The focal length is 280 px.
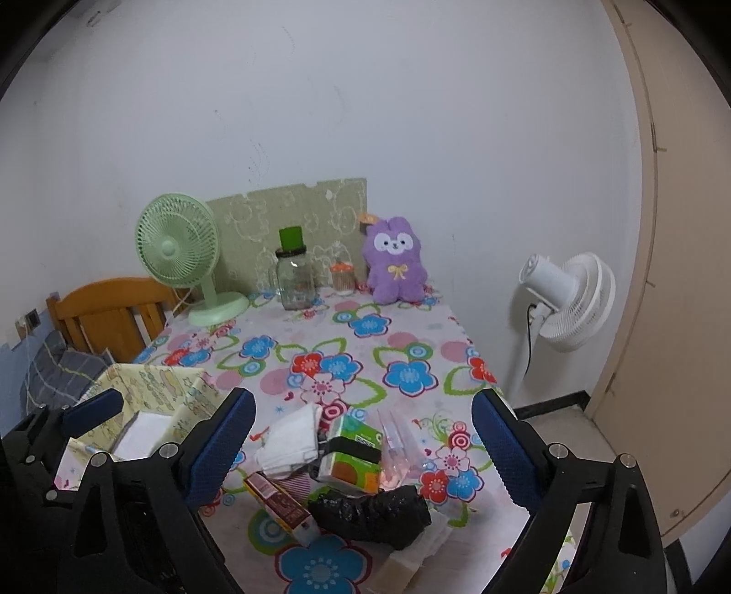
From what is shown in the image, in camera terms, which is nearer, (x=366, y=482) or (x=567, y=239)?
(x=366, y=482)

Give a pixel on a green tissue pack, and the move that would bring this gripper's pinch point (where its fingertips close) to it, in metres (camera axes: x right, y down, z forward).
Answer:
[354,455], offset (-0.009, 0.093, 0.105)

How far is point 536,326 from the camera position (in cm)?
66.8

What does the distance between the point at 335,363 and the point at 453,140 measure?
0.615 m

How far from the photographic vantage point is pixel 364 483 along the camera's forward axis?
0.716 feet

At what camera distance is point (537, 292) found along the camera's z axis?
0.627 metres

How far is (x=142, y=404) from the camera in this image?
12.26 inches

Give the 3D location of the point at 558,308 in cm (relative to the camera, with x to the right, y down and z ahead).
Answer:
(51.8, -1.3, 61.9)

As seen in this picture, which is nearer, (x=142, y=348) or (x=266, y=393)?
(x=266, y=393)

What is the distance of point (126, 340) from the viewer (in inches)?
30.87

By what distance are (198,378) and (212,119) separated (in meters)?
0.686

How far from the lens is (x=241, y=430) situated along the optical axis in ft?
0.317

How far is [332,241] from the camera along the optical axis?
0.719m

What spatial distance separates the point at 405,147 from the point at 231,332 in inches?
23.77

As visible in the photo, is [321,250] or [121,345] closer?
[321,250]

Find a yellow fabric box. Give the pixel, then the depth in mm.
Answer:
[155, 389], 296 mm

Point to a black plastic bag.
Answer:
(372,510)

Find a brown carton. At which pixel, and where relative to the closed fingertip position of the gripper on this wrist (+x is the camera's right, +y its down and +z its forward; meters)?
(278, 501), offset (-0.071, 0.120, 0.060)

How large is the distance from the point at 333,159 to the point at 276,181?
0.156 metres

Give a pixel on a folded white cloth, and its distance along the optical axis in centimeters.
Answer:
[294, 439], 25.8 centimeters

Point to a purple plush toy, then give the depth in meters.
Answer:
(395, 261), 0.619 meters

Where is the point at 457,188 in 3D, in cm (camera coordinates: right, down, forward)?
(24.7, -32.9, 65.9)

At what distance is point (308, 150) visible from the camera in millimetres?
608
